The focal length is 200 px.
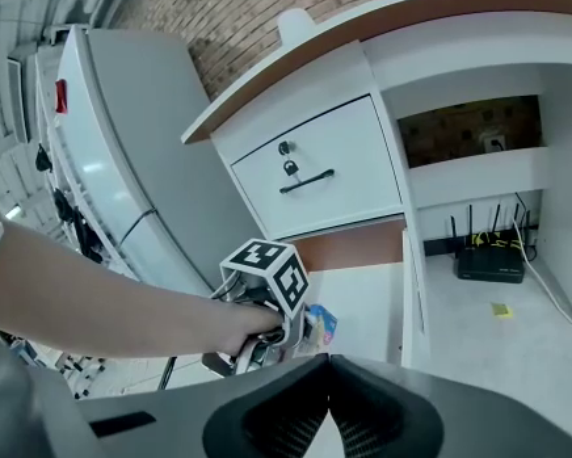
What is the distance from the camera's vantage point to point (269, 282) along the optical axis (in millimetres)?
174

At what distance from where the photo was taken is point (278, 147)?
1.103 feet

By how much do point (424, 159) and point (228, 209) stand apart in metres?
0.900

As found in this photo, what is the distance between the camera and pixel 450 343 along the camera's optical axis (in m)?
0.427

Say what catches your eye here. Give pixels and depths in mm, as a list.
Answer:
- black router (487, 263): 532 mm

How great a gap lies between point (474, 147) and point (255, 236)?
3.576ft

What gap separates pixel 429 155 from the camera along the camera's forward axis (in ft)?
2.184

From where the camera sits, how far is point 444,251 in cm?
75.5

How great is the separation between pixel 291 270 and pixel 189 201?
2.415ft

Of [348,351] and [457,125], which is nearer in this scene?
[348,351]

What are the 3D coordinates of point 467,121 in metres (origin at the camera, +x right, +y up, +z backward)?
(0.664, 0.445, -0.521)

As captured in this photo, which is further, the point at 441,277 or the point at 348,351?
the point at 441,277

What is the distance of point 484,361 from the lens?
1.022ft

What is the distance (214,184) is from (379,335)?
88.5 cm

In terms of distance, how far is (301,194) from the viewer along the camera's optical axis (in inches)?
15.41

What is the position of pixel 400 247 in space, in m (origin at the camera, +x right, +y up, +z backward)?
(0.239, -0.036, -0.369)

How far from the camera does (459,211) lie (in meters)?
0.640
